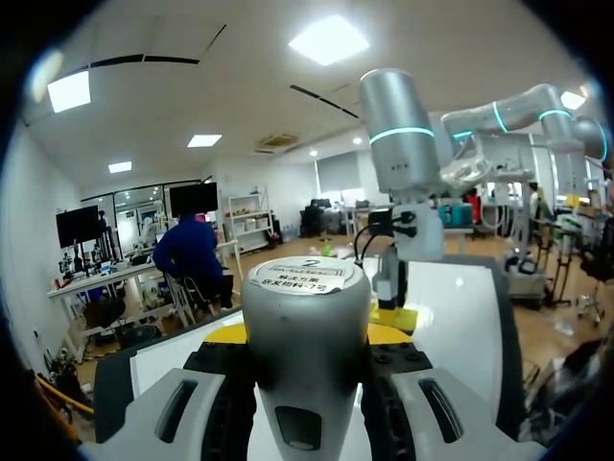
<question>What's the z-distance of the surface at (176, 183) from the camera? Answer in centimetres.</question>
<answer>477.6cm.</answer>
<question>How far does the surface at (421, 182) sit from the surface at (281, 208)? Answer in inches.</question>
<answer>225.7in.</answer>
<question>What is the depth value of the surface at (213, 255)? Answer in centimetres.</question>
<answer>158.0cm.</answer>
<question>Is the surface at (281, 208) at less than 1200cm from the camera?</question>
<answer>Yes.</answer>
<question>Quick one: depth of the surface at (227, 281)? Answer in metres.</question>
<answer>1.799m.</answer>
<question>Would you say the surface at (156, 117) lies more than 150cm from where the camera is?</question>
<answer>Yes.</answer>
